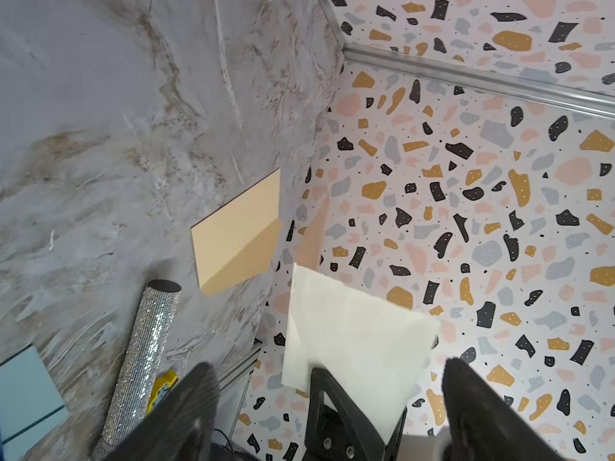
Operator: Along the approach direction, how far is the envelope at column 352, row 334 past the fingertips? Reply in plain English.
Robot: About 8.1 centimeters.
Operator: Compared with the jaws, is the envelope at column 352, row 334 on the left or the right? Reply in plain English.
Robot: My answer: right.
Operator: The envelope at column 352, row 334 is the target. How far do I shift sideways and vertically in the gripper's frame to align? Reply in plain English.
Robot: It's 1.4 centimeters to the right and 7.5 centimeters down.
